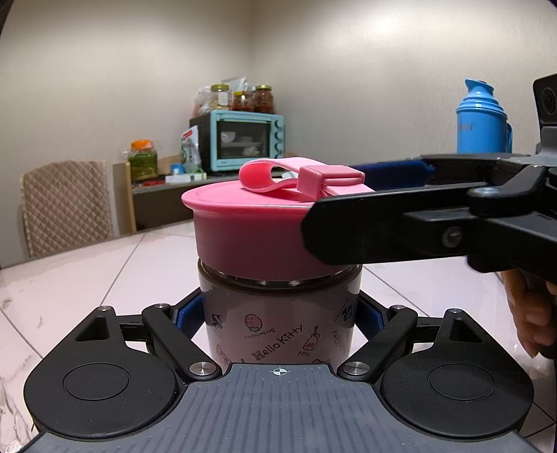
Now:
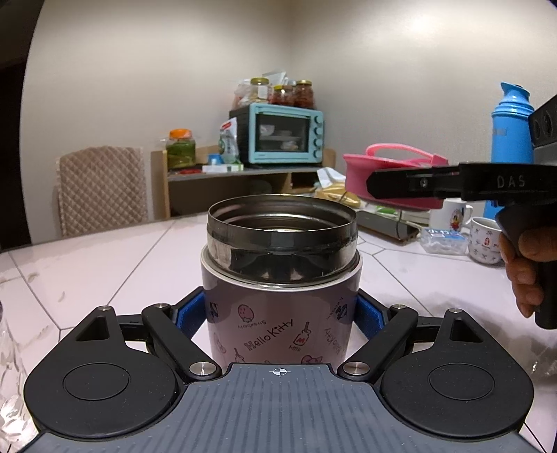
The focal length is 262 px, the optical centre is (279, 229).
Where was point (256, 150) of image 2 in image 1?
[218, 157]
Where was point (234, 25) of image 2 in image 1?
[194, 32]
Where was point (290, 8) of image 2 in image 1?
[250, 13]
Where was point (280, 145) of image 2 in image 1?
[241, 151]
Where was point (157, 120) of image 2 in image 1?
[119, 131]
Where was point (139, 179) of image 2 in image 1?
[103, 194]
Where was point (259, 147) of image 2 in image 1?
[221, 154]
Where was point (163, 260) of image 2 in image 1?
[138, 275]
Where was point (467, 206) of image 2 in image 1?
hidden
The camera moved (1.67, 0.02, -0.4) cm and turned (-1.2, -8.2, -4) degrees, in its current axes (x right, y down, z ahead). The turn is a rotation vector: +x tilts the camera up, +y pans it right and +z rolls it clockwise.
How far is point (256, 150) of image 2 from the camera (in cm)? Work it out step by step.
In image 1: (218, 157)
Lens distortion: small
Without the rotation = (218, 157) rotated by (1.2, 8.2, 4) degrees = (261, 150)
Shift in x = 261 - 256 = 5 px, too small to triangulate
Depth ≈ 115.3 cm
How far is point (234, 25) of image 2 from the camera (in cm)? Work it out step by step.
In image 1: (194, 32)
Lens distortion: too large to triangulate
Depth ≈ 114.5 cm
